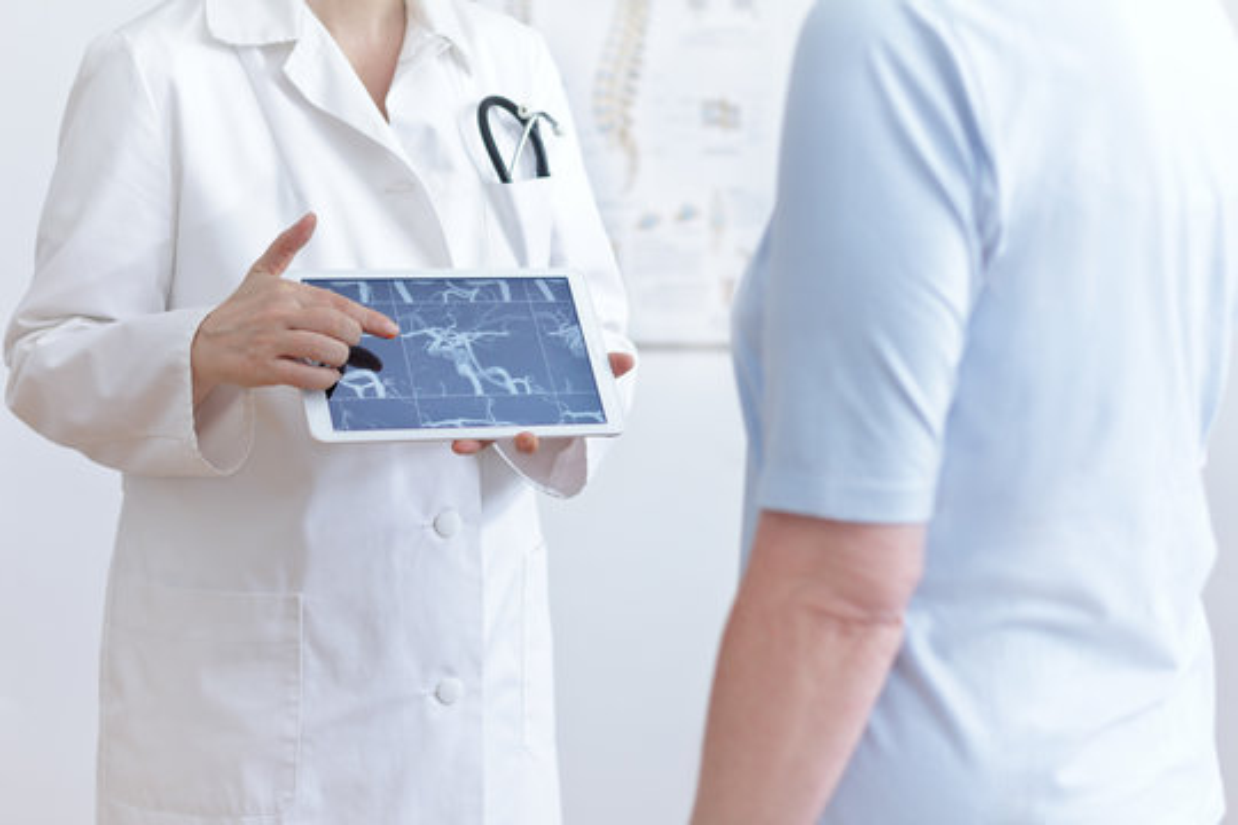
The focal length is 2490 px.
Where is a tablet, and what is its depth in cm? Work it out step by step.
Pixel: (471, 358)
Edges: (303, 393), (606, 356)
Size in pixels = √((606 - 303)² + (393 - 356)²) = 305 px
True size ≈ 22.5 cm
Depth = focal length × true size / size in pixels = 2490 × 22.5 / 305 = 183.7 cm
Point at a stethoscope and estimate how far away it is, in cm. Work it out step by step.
Pixel: (526, 136)
Edges: (484, 99), (549, 175)
Size in pixels = √((549 - 484)² + (175 - 99)²) = 100 px
True size ≈ 8.2 cm
Depth = focal length × true size / size in pixels = 2490 × 8.2 / 100 = 204.2 cm
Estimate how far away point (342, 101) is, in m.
1.94
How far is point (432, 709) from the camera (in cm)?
191.7
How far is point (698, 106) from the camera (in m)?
2.75
